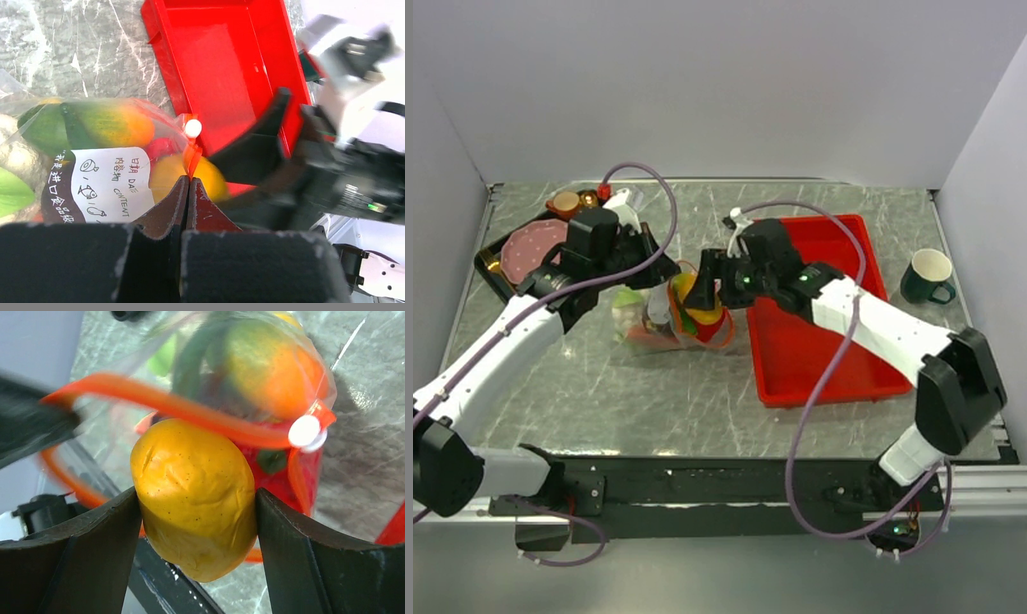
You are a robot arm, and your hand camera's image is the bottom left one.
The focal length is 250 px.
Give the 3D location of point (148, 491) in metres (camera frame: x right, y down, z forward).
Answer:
(-0.028, 0.014, 0.116)

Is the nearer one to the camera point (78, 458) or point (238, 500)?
point (238, 500)

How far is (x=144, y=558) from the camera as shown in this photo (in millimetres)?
450

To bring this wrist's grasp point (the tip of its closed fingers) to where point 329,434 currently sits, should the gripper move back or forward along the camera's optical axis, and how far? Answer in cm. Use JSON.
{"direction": "forward", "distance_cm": 11.1}

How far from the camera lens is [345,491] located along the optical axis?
25.5 cm

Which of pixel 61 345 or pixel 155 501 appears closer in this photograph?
pixel 155 501

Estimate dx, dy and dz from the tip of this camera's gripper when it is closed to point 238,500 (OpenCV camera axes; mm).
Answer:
(20, 0, -31)

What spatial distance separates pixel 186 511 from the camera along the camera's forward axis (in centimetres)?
11.3

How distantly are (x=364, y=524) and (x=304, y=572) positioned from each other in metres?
0.22

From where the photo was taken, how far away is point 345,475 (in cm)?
25.4

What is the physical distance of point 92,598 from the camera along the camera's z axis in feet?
0.27

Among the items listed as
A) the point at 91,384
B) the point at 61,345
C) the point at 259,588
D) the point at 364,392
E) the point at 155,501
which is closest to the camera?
the point at 91,384

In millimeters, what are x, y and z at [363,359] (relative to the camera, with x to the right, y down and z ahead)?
(151, -98, 238)

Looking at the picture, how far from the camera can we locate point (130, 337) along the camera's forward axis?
435 mm

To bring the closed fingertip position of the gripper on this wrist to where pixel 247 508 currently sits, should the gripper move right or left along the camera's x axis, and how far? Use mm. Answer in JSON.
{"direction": "right", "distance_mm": 25}

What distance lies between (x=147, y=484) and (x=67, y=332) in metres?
0.59

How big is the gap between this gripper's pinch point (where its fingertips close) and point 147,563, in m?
0.35

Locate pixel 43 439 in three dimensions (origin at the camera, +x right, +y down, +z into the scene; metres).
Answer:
(-0.064, -0.009, 0.097)

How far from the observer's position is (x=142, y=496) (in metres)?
0.12

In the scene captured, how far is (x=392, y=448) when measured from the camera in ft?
0.75

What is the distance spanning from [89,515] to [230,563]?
0.07 m

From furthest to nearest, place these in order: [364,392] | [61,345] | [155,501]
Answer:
[61,345] → [364,392] → [155,501]

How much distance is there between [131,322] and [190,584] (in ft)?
1.49

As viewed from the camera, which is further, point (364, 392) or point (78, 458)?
point (78, 458)

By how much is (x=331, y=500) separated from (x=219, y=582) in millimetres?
200

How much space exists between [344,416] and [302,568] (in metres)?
0.23

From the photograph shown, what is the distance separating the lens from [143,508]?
12.2 centimetres
